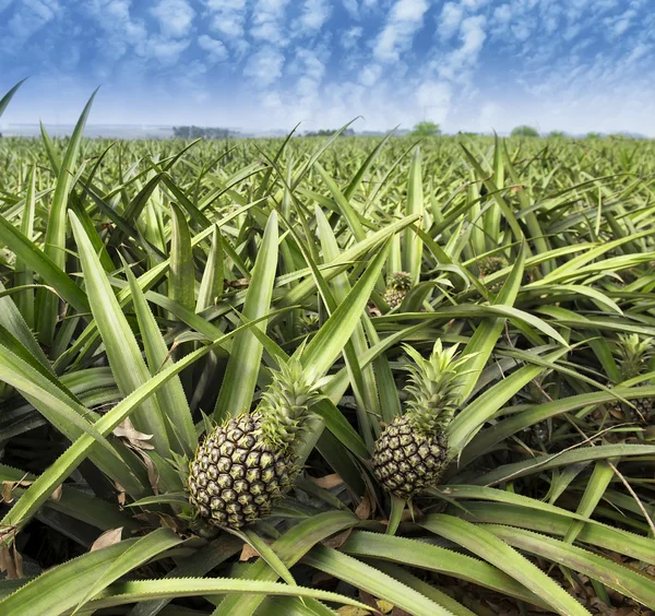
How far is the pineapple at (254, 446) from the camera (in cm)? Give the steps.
Endpoints: (320, 383), (198, 514)
True size ≈ 28.5 cm
Size in the image = √((320 - 198)² + (514 - 383)²) = 179 px
Focal length ≈ 510 px
Depth = focal length · true size / size in the image = 510 · 28.5 / 179 = 81.2 cm
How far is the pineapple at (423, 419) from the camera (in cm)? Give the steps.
Endpoints: (440, 340), (397, 497)
True size ≈ 30.7 cm
Size in the image = √((440 - 397)² + (497 - 340)²) = 163 px
Depth = focal length · true size / size in the image = 510 · 30.7 / 163 = 96.1 cm
